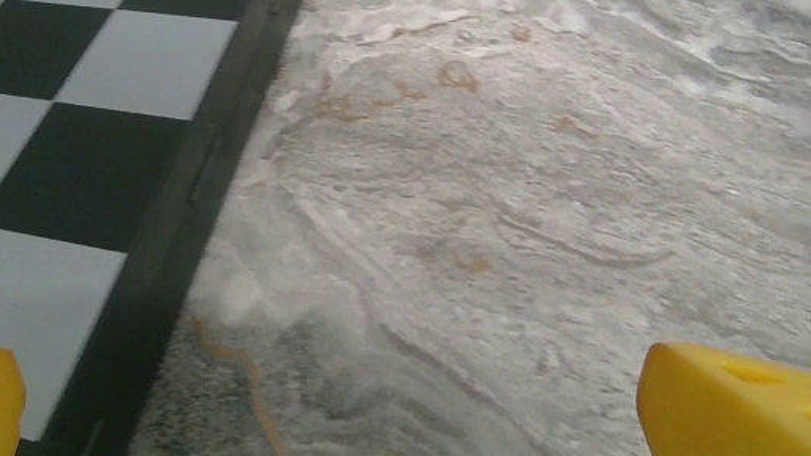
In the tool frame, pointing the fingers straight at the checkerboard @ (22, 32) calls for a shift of 92 mm to the left and 24 mm up.
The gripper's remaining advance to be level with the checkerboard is 114 mm.
